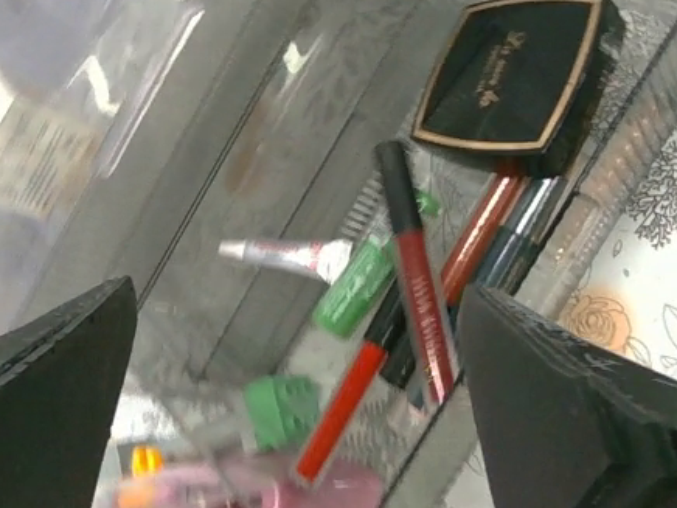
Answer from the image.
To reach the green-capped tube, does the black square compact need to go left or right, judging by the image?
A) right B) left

B

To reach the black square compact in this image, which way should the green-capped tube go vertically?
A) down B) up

B

